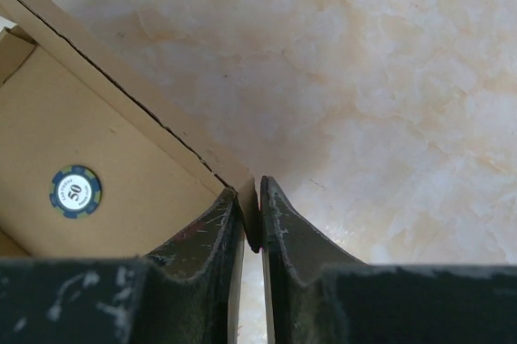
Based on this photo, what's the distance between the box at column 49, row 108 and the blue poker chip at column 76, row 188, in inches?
2.5

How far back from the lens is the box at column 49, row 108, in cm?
29.1

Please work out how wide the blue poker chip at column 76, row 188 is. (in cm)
3.7

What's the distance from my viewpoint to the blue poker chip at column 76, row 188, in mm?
292

